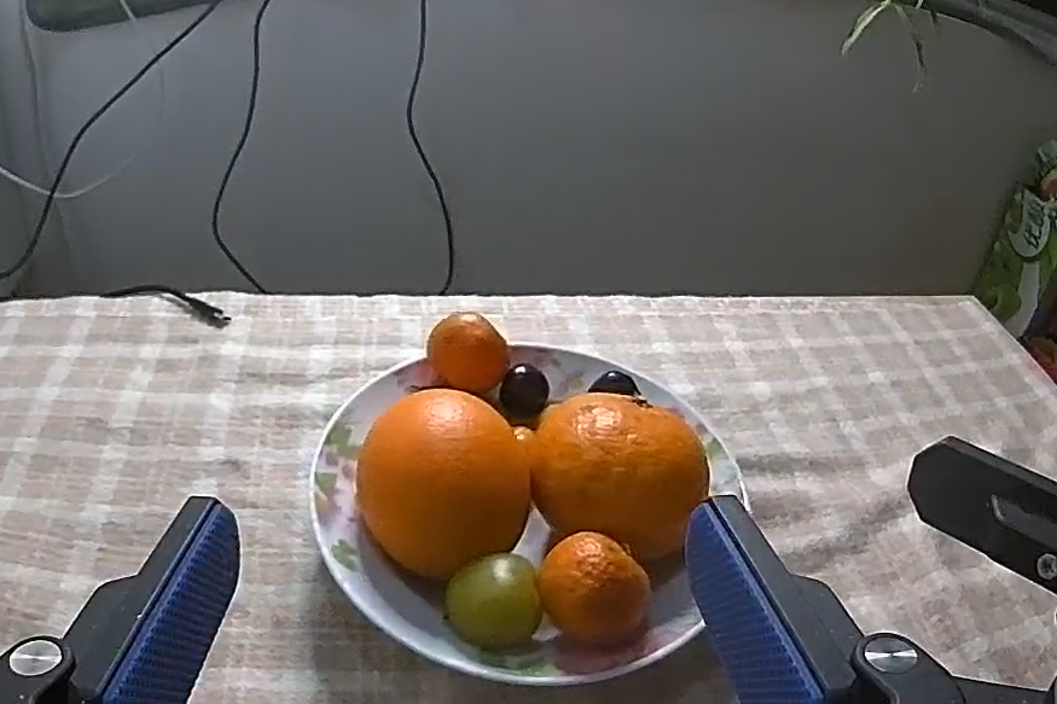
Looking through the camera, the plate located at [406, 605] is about 24.8 cm away.
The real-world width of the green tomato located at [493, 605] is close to 3.1 cm.
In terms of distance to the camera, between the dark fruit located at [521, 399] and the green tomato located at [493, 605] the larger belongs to the dark fruit.
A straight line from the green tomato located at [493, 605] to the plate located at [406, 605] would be 3.5 cm long.
